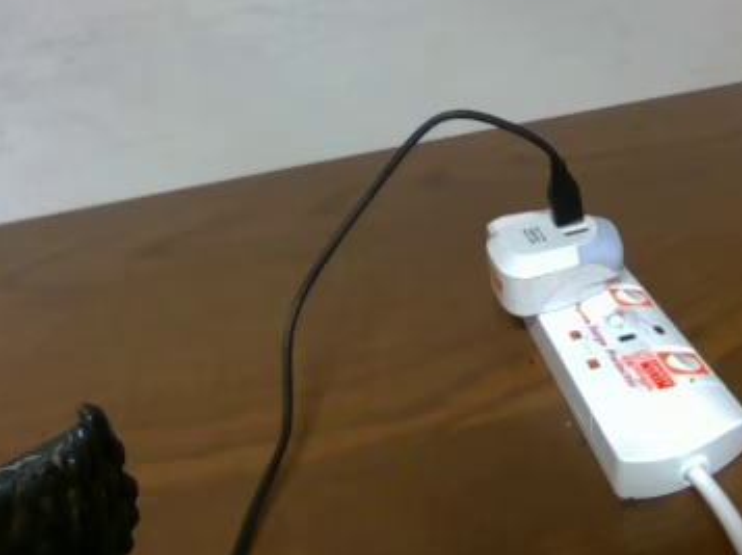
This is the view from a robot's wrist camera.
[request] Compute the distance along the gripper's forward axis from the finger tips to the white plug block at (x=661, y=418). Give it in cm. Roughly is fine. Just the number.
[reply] 15
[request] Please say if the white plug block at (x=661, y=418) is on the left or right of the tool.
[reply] right
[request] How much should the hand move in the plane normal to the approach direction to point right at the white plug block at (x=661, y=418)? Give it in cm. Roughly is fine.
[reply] right: 9, then down: 11
